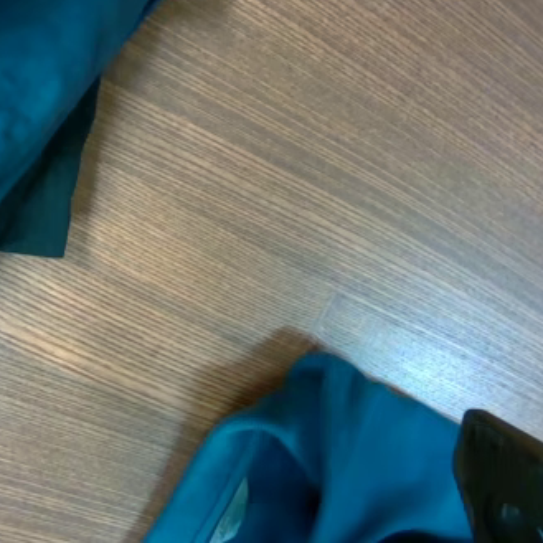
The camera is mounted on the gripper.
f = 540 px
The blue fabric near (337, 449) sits 22.9 centimeters from the gripper's fingertips.
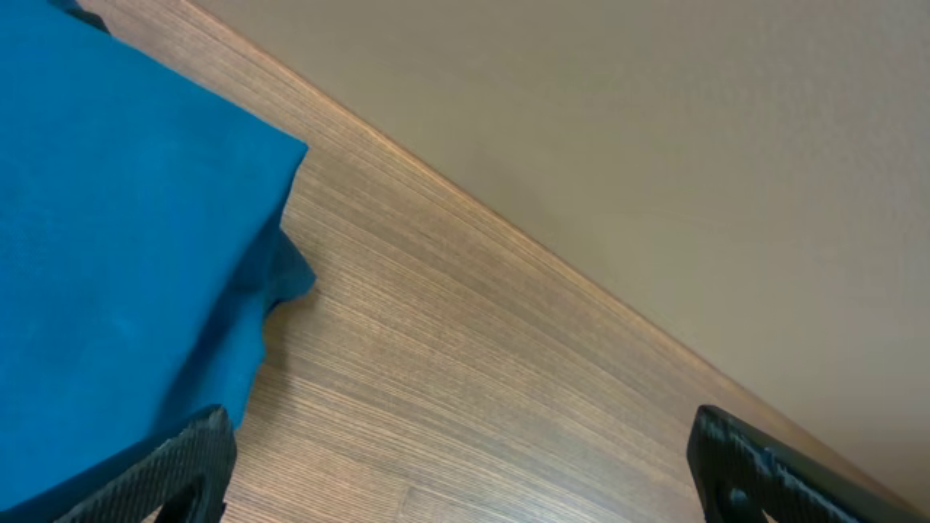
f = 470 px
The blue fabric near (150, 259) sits 19.0 centimeters from the gripper's fingertips.
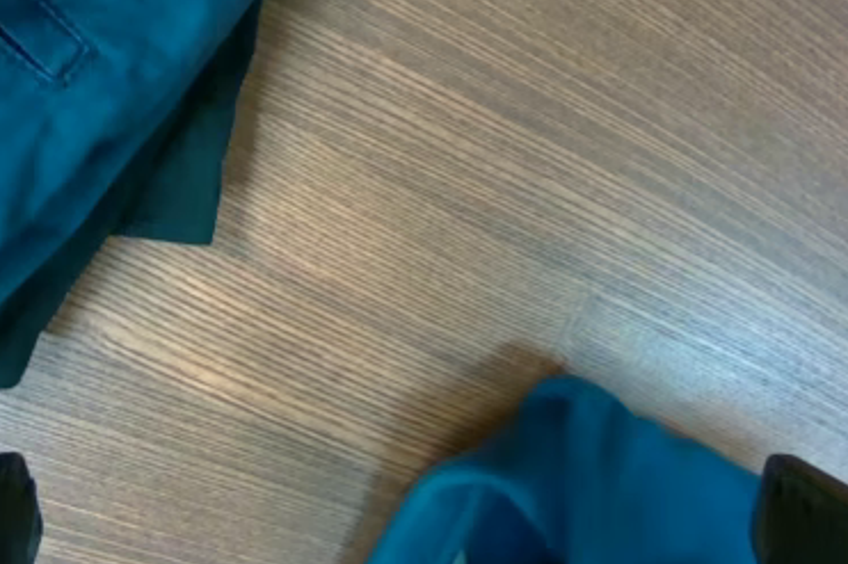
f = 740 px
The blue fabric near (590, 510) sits 21.0 centimeters from the gripper's fingertips.
